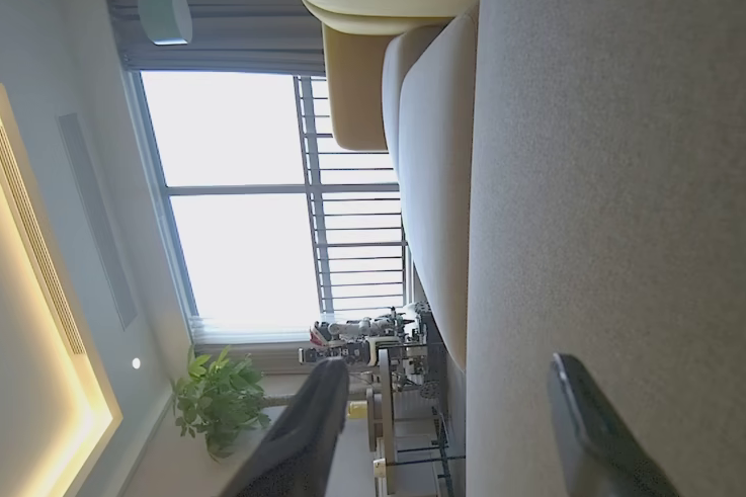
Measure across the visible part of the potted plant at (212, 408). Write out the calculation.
True size: about 55.4 cm
Edge pixels: (188, 434), (252, 367)
Size in pixels = sqrt((252 - 188)^2 + (434 - 367)^2) = 93 px
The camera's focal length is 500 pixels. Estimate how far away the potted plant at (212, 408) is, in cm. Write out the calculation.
Depth = focal length * true size / size in pixels = 500 * 55.4 / 93 = 297.8 cm
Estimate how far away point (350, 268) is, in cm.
357.0
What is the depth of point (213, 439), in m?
3.047
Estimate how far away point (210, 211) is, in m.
3.335
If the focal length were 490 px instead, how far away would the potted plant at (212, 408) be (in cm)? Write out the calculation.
Depth = focal length * true size / size in pixels = 490 * 55.4 / 93 = 291.9 cm
